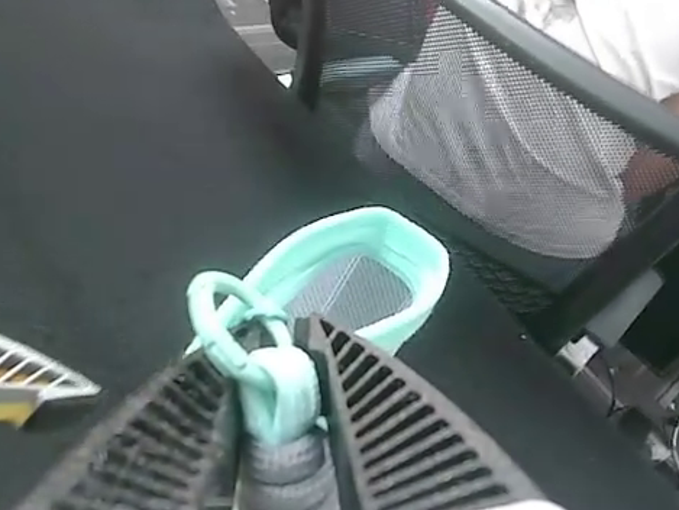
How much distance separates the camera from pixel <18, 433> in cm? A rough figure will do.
The z-distance from the camera to pixel <18, 433> is 33 centimeters.
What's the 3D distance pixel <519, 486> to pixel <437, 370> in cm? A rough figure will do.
Taking depth into account, pixel <519, 486> and pixel <437, 370> are 38 centimeters apart.
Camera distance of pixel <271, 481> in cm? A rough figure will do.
Pixel <271, 481> lies at roughly 11 centimeters from the camera.
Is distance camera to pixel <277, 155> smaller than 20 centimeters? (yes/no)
No.
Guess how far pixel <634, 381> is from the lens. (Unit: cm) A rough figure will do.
Pixel <634, 381> has a depth from the camera of 120 centimeters.
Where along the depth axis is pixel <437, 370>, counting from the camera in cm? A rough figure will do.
The distance between the lens and pixel <437, 370> is 46 centimeters.
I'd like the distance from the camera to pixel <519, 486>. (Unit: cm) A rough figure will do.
The range from the camera to pixel <519, 486> is 9 centimeters.
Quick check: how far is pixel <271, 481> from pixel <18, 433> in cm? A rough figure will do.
Measured in 3D, the distance from pixel <271, 481> to pixel <18, 433> is 27 centimeters.
